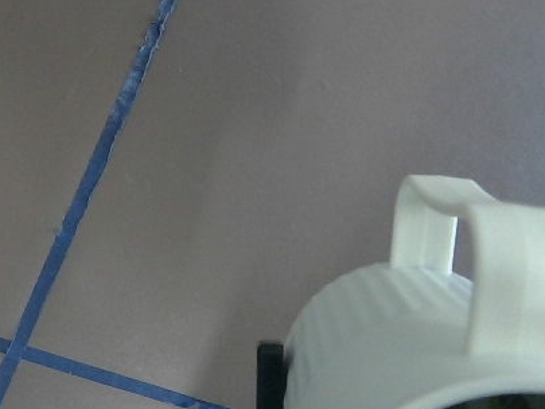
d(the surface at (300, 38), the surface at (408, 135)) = 96 mm
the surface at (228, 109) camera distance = 378 mm
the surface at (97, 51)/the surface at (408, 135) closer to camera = the surface at (97, 51)
